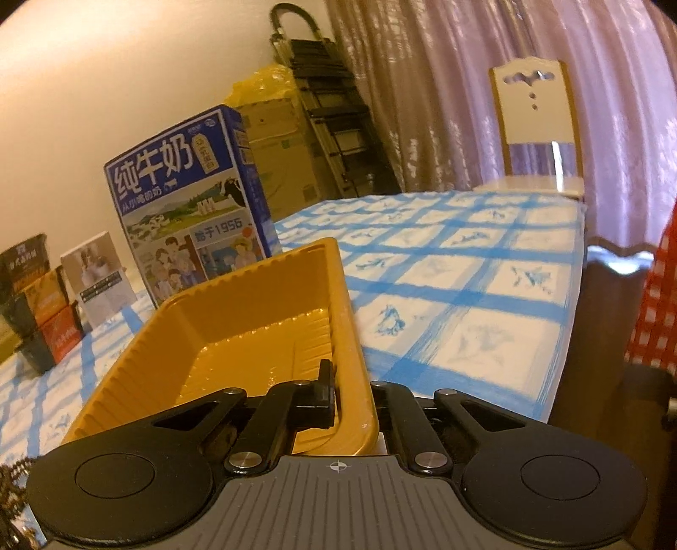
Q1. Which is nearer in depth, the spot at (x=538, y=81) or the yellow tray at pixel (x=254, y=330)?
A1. yellow tray at pixel (x=254, y=330)

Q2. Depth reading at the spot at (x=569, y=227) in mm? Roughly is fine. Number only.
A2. 356

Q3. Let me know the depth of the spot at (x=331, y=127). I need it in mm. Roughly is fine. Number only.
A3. 1471

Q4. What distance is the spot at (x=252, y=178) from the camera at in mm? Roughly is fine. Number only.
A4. 419

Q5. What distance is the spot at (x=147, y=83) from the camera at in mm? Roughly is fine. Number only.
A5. 954

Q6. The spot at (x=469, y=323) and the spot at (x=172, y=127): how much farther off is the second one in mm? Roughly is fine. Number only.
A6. 101

